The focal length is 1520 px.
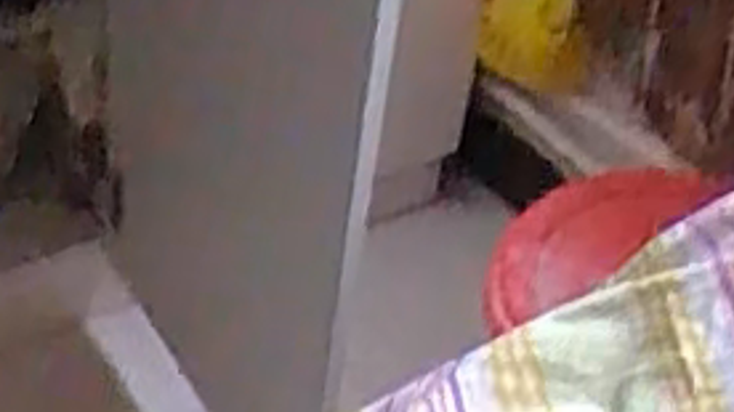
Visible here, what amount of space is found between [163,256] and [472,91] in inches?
15.29

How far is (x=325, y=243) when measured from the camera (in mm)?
1414

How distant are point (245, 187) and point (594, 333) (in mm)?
720

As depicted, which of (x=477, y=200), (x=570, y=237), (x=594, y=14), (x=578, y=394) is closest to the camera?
(x=578, y=394)

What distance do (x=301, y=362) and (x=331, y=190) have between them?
0.237 metres

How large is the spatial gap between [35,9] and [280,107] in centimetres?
21.8

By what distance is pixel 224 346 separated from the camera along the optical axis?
151.5 centimetres

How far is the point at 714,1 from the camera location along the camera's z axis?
1423 millimetres

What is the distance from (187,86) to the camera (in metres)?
1.307

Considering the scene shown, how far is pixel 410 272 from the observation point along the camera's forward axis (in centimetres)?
179.2

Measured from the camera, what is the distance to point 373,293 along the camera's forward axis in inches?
71.41

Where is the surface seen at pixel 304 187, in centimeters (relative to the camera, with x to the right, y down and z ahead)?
(-5.6, -1.7, 137.6)

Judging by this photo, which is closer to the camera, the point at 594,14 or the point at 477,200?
the point at 594,14

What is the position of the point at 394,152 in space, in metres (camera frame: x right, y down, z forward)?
(0.031, -0.059, 1.687)

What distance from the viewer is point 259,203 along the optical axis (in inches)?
55.12

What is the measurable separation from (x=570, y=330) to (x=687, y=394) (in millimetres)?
76

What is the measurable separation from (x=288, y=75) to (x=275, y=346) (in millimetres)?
344

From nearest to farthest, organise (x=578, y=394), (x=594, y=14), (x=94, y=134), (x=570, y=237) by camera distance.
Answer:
(x=578, y=394)
(x=570, y=237)
(x=94, y=134)
(x=594, y=14)

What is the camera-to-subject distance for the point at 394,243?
177.6 centimetres

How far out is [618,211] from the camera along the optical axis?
1204 mm

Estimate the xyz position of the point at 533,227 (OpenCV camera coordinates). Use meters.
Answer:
(0.136, 0.017, 1.237)

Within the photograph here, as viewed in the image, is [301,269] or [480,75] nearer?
[301,269]

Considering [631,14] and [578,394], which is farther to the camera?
[631,14]
